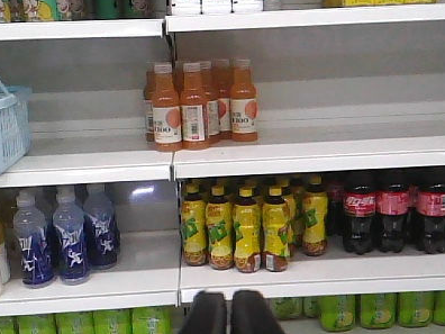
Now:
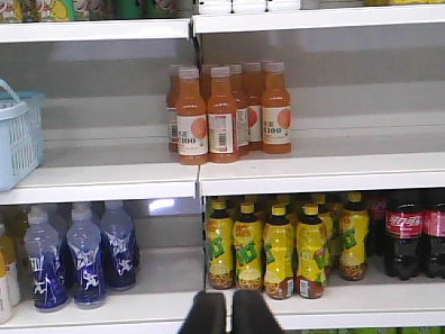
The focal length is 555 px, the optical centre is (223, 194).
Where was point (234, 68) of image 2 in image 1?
[204, 63]
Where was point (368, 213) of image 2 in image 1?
[327, 194]
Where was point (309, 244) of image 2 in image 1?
[274, 222]
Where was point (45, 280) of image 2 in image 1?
[33, 258]
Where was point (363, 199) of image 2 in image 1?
[323, 183]
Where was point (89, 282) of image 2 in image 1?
[74, 260]
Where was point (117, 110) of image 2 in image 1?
[97, 104]
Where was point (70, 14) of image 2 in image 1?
[54, 14]
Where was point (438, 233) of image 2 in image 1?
[390, 211]
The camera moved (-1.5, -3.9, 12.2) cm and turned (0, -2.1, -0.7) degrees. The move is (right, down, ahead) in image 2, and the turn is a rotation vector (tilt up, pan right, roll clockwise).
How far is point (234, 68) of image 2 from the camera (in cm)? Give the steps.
Same point in image 1: (204, 63)
Lens distortion: small
Without the rotation = (204, 63) rotated by (0, 2.1, 0.7) degrees = (226, 63)
Shift in x = 226 - 234 = -8 px, too small to triangulate
Estimated depth ≈ 117.8 cm
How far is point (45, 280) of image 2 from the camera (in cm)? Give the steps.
Same point in image 1: (33, 258)
Lens distortion: small
Without the rotation = (33, 258) rotated by (0, 2.1, 0.7) degrees = (55, 255)
Shift in y = 255 - 280 = -25 px
Pixels from centre = 255 - 194 = 61 px
Depth = (focal length × move down - pixels from centre × move ahead) / shift = (555 × (-3.9) - 61 × 12.2) / (-25) = (-2164.5 - 744.2) / (-25) = -2908.7 / (-25) = 116.3 cm
